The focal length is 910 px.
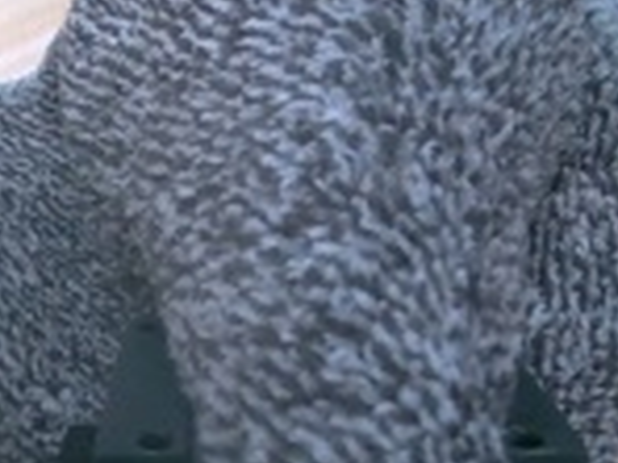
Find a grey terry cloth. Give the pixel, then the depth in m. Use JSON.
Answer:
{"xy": [311, 239], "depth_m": 0.079}

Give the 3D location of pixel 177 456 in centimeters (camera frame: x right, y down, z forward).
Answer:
(-1.1, 1.9, 7.5)

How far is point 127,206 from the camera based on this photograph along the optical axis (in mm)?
91

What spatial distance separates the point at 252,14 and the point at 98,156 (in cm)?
2.1

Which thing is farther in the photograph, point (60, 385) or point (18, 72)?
point (18, 72)

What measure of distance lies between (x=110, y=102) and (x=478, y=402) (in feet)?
0.15

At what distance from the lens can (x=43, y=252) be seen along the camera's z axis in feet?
0.34

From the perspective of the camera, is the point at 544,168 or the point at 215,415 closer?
the point at 215,415

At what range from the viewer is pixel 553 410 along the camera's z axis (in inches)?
3.37

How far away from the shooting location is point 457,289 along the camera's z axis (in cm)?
8.2

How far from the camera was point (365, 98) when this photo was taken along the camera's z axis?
0.09 metres

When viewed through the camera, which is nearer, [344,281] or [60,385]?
[344,281]

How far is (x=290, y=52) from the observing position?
88 millimetres

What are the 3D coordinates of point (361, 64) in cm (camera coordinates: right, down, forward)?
(0.5, -1.5, 8.7)

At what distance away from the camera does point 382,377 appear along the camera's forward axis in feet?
0.24

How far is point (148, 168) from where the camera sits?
88mm
